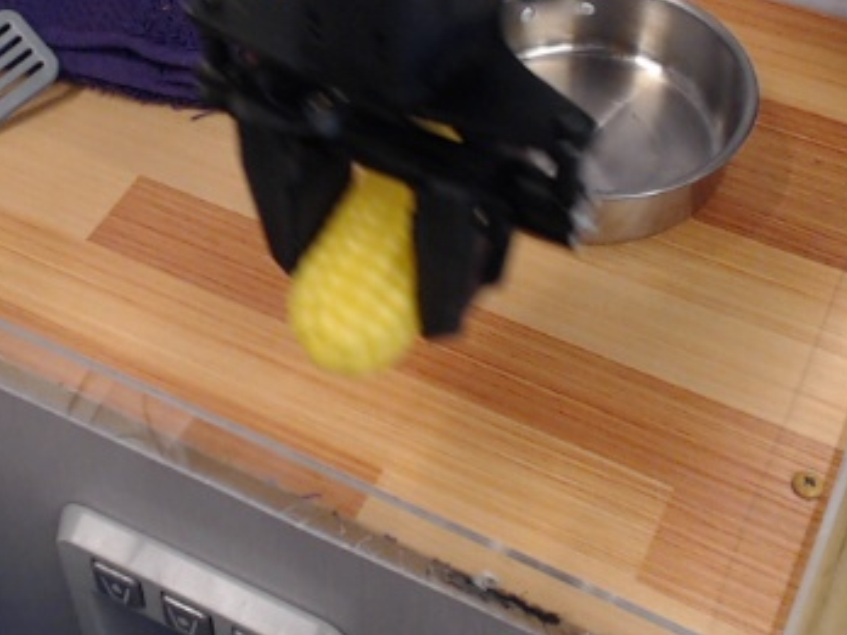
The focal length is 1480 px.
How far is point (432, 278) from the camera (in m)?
0.33
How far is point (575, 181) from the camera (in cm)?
31.5
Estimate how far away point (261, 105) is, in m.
0.34
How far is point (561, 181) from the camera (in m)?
0.31
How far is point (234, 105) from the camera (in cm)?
33.9
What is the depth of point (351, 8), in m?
0.30
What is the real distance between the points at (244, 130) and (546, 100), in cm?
7.4
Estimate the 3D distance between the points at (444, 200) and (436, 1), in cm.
4.3
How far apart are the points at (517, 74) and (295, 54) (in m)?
0.05
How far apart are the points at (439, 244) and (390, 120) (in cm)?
3.1
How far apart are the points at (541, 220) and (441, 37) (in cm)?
4.4
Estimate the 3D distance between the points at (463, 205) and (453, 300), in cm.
3.2
